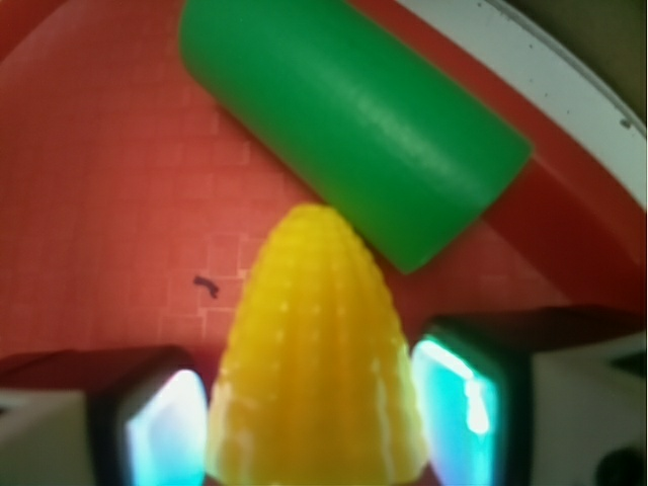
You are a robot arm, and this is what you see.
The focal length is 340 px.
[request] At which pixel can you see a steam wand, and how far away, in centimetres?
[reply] No steam wand visible
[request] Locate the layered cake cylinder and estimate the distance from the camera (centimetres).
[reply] Not found
